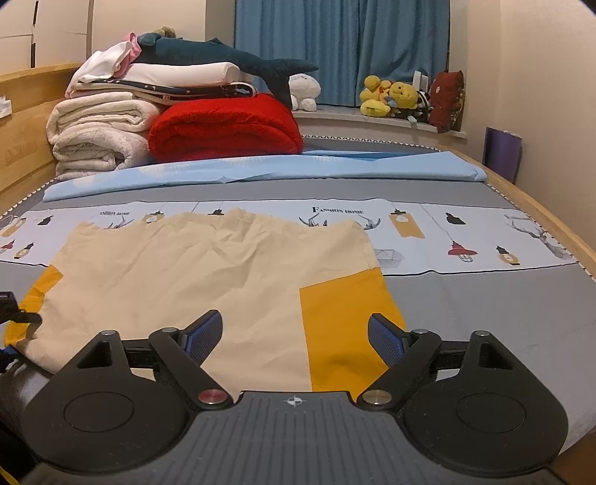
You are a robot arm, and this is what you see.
Q: What's the range from the camera to the spot at pixel (445, 309)?
A: 254 mm
B: 379 mm
A: B
Q: What's the range from the camera to the spot at pixel (167, 100)?
A: 453 mm
B: 894 mm
A: B
Q: What's the range from the camera to the spot at pixel (388, 215)?
A: 1411 mm
B: 645 mm
C: 3086 mm
A: B
Q: What's the range from the camera to the spot at pixel (176, 459)?
A: 36 mm
B: 19 mm
A: A
Q: What's the range from the camera to the spot at pixel (273, 363)?
A: 514 mm
B: 1064 mm
C: 120 mm
D: 249 mm
A: D
